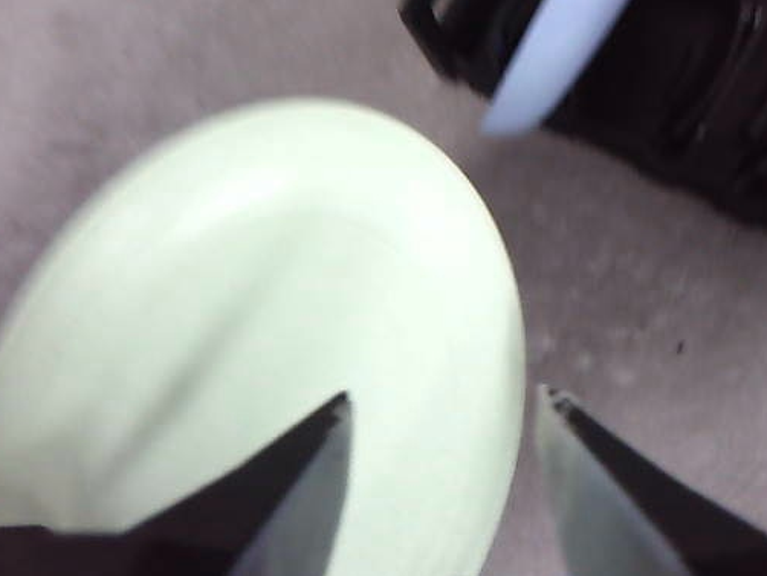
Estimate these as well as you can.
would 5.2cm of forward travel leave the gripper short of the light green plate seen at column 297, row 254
yes

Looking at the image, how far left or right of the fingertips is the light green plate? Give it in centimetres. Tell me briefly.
Estimate: 5.7cm to the left.

